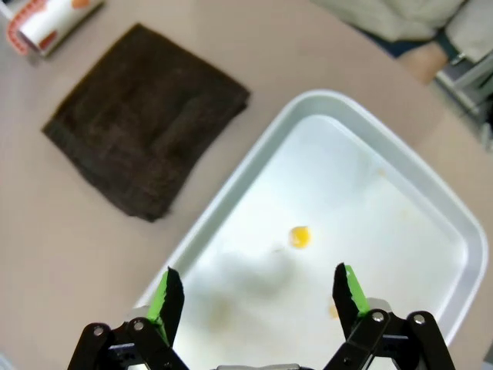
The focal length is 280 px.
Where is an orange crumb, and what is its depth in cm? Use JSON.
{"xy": [300, 236], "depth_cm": 25.4}
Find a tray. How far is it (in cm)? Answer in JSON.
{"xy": [431, 200], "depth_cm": 27.1}
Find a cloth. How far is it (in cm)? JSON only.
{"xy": [146, 120], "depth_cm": 24.8}
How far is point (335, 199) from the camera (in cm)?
26.3
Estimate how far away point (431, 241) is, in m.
0.267
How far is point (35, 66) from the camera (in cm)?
25.9
